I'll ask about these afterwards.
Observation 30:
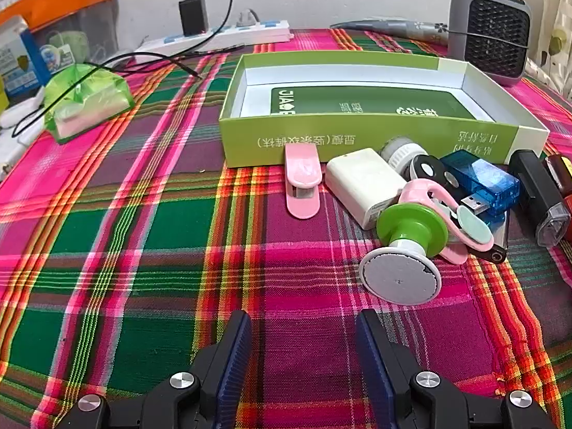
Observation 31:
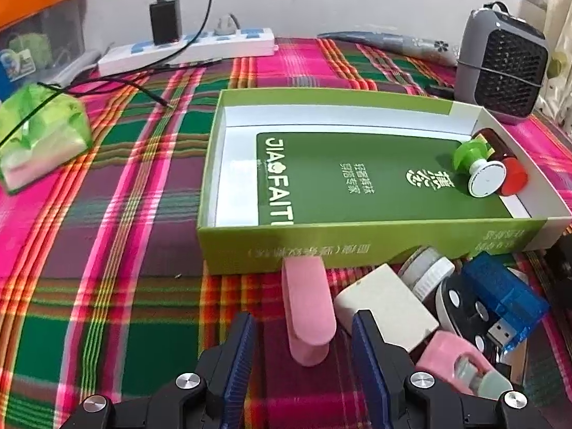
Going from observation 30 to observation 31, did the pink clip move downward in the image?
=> yes
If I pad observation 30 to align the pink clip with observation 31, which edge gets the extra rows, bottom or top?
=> top
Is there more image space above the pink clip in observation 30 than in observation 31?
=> no
